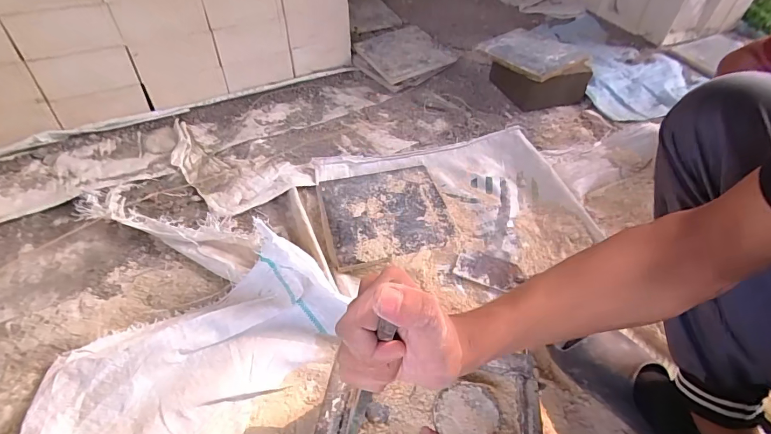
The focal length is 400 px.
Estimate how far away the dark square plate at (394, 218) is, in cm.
83.7
